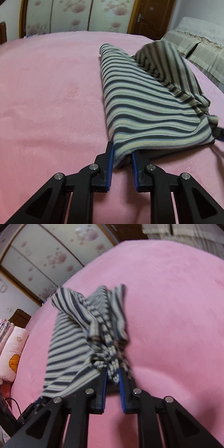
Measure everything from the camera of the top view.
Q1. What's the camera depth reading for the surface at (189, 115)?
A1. 17.8 centimeters.

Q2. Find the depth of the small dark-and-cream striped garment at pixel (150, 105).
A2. 17.3 centimeters.

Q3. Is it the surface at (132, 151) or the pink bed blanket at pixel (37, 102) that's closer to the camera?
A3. The surface at (132, 151).

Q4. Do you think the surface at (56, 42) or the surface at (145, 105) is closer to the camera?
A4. The surface at (145, 105).

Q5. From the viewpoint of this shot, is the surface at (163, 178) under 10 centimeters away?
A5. Yep.

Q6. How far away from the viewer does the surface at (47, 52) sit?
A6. 46.5 centimeters.

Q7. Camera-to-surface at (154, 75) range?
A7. 24.9 centimeters.

